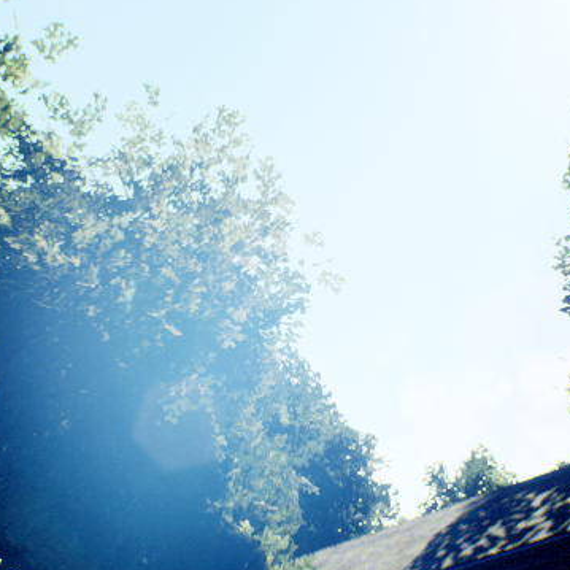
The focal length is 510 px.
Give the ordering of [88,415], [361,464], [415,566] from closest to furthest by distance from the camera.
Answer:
[415,566] < [88,415] < [361,464]

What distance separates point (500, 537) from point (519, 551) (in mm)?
613

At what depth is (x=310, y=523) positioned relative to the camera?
95.1 feet

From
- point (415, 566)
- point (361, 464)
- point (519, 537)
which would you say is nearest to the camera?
point (519, 537)

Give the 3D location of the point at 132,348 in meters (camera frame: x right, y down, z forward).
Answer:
(-3.36, 1.44, 11.11)

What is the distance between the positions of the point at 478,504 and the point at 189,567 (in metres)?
9.97

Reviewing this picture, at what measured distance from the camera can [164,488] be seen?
18.9m

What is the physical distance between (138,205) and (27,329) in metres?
6.29

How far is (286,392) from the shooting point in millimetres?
27685

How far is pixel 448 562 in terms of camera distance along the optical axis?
1203cm

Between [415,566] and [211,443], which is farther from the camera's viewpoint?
[211,443]

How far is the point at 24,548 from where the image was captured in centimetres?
1715

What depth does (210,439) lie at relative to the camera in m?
16.7

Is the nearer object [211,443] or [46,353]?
[46,353]

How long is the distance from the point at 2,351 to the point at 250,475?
8747 mm

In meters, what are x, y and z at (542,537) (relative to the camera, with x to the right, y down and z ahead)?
(5.78, 5.73, 11.14)

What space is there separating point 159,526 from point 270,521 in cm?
369

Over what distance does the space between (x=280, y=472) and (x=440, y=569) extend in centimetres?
858

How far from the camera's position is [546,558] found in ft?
39.3

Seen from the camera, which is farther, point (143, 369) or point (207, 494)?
point (207, 494)

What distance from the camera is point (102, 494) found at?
51.7ft

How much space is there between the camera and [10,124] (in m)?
12.6

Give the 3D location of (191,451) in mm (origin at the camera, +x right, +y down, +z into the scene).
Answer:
(-3143, 5640, 16720)
